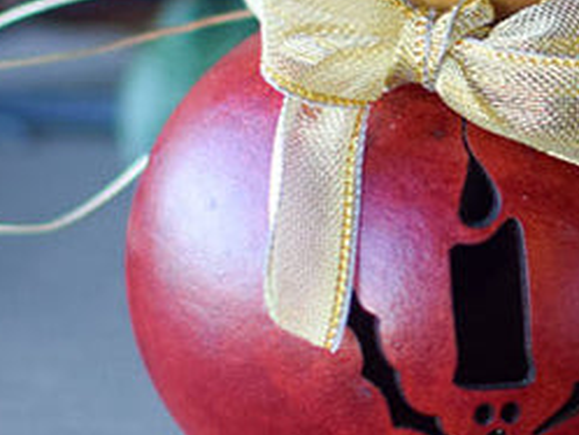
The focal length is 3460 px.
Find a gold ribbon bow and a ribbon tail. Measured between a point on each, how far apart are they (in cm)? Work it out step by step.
Gold ribbon bow: pixel (487, 75), depth ~ 47.5 cm
Ribbon tail: pixel (315, 217), depth ~ 47.3 cm
Difference across the image ~ 3.0 cm
Depth difference = 47.5 - 47.3 = 0.2 cm
Total distance = sqrt(difference across the image**2 + depth difference**2) = sqrt(3.0**2 + 0.2**2) = 3.0 cm
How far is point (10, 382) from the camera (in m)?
0.59
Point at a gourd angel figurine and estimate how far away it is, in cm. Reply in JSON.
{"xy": [442, 117], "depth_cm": 48.2}
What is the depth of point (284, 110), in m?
0.48
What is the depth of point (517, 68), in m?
0.47
